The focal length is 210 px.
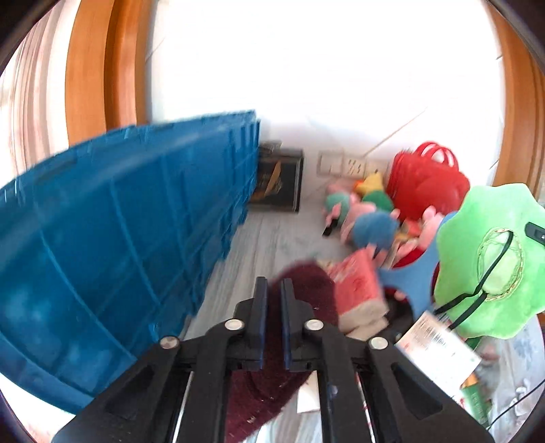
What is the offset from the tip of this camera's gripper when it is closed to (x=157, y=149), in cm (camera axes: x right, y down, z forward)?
(-9.6, -10.3, 1.9)

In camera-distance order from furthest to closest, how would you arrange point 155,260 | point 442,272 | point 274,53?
point 274,53 → point 442,272 → point 155,260

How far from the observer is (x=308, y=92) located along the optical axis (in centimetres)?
55.6

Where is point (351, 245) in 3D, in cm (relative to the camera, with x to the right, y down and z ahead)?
(18.0, 3.6, 44.9)

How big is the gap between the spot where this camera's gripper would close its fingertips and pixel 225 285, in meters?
0.291

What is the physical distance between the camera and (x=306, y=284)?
0.474 ft

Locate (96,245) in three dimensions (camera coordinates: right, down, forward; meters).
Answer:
(-0.109, 0.010, 0.097)

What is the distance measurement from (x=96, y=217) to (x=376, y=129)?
75.5cm

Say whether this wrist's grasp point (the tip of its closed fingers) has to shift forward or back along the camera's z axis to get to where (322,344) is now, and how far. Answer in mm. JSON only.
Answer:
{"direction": "back", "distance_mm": 65}

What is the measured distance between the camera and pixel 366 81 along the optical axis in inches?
19.85

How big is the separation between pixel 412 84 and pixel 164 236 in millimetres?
832

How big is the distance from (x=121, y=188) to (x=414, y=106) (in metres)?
0.832

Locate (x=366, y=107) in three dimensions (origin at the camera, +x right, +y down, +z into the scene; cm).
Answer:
(31.3, -40.5, 55.5)

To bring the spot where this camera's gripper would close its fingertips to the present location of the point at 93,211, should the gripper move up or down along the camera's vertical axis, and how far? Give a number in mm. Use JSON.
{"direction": "up", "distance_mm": 46}

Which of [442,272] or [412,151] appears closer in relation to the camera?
[442,272]

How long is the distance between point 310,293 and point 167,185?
0.490 ft

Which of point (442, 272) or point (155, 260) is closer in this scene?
point (155, 260)

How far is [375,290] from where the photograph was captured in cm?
27.3

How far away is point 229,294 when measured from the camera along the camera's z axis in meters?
0.377

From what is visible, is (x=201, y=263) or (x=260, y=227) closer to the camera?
(x=201, y=263)

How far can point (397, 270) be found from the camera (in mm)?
323

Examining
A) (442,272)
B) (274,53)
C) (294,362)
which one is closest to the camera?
(294,362)

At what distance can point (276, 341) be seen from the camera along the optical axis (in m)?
0.124

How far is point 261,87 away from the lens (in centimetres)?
55.9

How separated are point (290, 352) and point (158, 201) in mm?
154

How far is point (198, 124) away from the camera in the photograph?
8.73 inches

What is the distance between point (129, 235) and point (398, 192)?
26.59 inches
